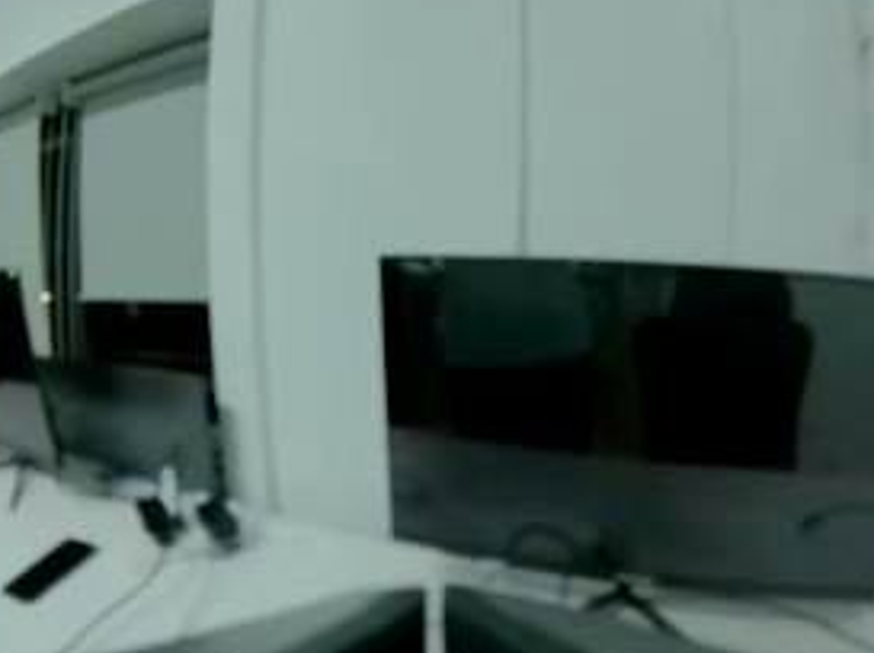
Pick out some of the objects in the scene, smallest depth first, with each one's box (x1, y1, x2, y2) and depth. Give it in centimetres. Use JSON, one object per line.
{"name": "black smartphone", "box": [3, 541, 96, 602], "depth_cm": 62.9}
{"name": "small black device", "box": [195, 496, 240, 554], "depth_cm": 69.5}
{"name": "black monitor", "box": [38, 359, 221, 493], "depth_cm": 88.0}
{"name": "white roller blind", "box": [77, 74, 208, 301], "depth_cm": 111.6}

